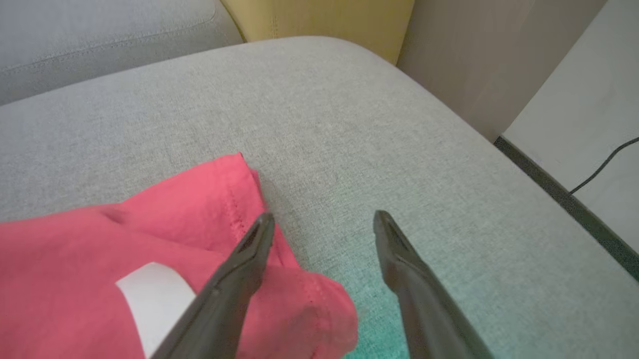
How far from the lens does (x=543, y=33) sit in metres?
0.383

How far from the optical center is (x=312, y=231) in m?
0.141

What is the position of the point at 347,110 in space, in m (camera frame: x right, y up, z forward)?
(0.023, 0.076, 0.210)

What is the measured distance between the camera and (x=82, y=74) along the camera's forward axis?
34.1 centimetres

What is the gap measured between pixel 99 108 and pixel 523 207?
33.9 cm

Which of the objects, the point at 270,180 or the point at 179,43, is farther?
the point at 179,43

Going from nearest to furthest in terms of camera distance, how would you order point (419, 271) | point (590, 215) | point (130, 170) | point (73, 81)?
point (419, 271) → point (130, 170) → point (73, 81) → point (590, 215)

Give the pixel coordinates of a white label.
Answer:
(149, 294)

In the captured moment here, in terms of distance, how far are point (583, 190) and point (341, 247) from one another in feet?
2.363

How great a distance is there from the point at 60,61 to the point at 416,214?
50.5cm

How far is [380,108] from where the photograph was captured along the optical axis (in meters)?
0.217

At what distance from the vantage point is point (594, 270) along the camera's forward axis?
150 millimetres

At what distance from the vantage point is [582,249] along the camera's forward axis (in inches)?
6.24

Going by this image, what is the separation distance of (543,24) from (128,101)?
568 mm

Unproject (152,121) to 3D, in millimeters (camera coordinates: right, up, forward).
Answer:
(-128, 59, 185)

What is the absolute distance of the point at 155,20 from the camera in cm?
36.7

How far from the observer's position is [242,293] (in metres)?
0.075

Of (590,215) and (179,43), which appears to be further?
(590,215)
